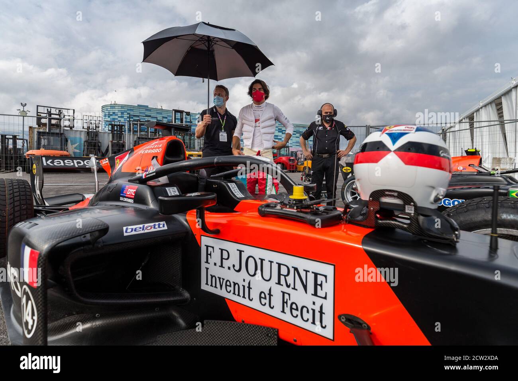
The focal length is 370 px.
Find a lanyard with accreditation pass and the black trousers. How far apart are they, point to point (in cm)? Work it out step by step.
Lanyard with accreditation pass: pixel (222, 130), depth ≈ 371.6 cm
Black trousers: pixel (327, 172), depth ≈ 460.4 cm
Offset across the image ≈ 127.0 cm
Depth offset = 460.4 - 371.6 = 88.8 cm
Distance = √(offset across the image² + depth offset²) = √(127.0² + 88.8²) = 155.0 cm
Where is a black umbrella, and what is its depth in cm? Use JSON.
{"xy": [205, 52], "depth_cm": 414.5}
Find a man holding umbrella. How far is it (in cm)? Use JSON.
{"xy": [216, 129], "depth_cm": 368.4}
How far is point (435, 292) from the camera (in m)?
1.383
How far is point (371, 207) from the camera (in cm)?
159.9
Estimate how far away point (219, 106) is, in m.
3.679
